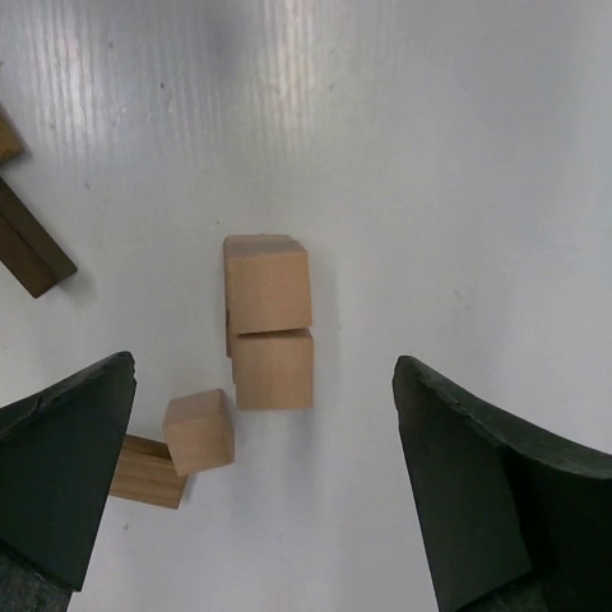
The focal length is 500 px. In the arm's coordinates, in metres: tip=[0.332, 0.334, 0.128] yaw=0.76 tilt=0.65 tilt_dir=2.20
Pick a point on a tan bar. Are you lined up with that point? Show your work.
Tan bar: at (145, 473)
Going straight down, the gripper lands at: (256, 328)
Offset right in the image ≈ -0.057 m
Offset up in the image ≈ -0.096 m
Image right, in the arm's axes = (cos(yaw), sin(yaw)) = (cos(0.76), sin(0.76)) = (0.725, 0.689)
Image up, in the arm's axes = (-sin(yaw), cos(yaw)) = (-0.689, 0.725)
Move = offset right × image right + offset up × image up = -0.057 × (0.725, 0.689) + (-0.096) × (-0.689, 0.725) = (0.025, -0.109) m
New position = tip + move = (0.332, 0.334) + (0.025, -0.109) = (0.357, 0.225) m
Distance to move = √(0.025² + (-0.109)²) = 0.112 m
Lined up (within 0.02 m)? 0.112 ≥ 0.02, so no
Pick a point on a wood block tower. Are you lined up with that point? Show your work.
Wood block tower: at (270, 293)
Going straight down, the gripper lands at: (256, 328)
Offset right in the image ≈ 0.005 m
Offset up in the image ≈ 0.013 m
Image right, in the arm's axes = (cos(yaw), sin(yaw)) = (cos(0.76), sin(0.76)) = (0.725, 0.689)
Image up, in the arm's axes = (-sin(yaw), cos(yaw)) = (-0.689, 0.725)
Move = offset right × image right + offset up × image up = 0.005 × (0.725, 0.689) + 0.013 × (-0.689, 0.725) = (-0.005, 0.013) m
New position = tip + move = (0.332, 0.334) + (-0.005, 0.013) = (0.327, 0.347) m
Distance to move = √((-0.005)² + 0.013²) = 0.014 m
Lined up (within 0.02 m)? 0.014 < 0.02, so yes
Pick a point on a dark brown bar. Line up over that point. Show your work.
Dark brown bar: at (7, 232)
Going straight down, the gripper lands at: (256, 328)
Offset right in the image ≈ -0.106 m
Offset up in the image ≈ 0.033 m
Image right, in the arm's axes = (cos(yaw), sin(yaw)) = (cos(0.76), sin(0.76)) = (0.725, 0.689)
Image up, in the arm's axes = (-sin(yaw), cos(yaw)) = (-0.689, 0.725)
Move = offset right × image right + offset up × image up = -0.106 × (0.725, 0.689) + 0.033 × (-0.689, 0.725) = (-0.100, -0.049) m
New position = tip + move = (0.332, 0.334) + (-0.100, -0.049) = (0.232, 0.285) m
Distance to move = √((-0.100)² + (-0.049)²) = 0.111 m
Lined up already (within 0.02 m)? 0.111 ≥ 0.02, so no
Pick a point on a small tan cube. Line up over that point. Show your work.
Small tan cube: at (200, 432)
Going straight down, the gripper lands at: (256, 328)
Offset right in the image ≈ -0.027 m
Offset up in the image ≈ -0.066 m
Image right, in the arm's axes = (cos(yaw), sin(yaw)) = (cos(0.76), sin(0.76)) = (0.725, 0.689)
Image up, in the arm's axes = (-sin(yaw), cos(yaw)) = (-0.689, 0.725)
Move = offset right × image right + offset up × image up = -0.027 × (0.725, 0.689) + (-0.066) × (-0.689, 0.725) = (0.026, -0.066) m
New position = tip + move = (0.332, 0.334) + (0.026, -0.066) = (0.358, 0.268) m
Distance to move = √(0.026² + (-0.066)²) = 0.071 m
Lined up already (within 0.02 m)? 0.071 ≥ 0.02, so no
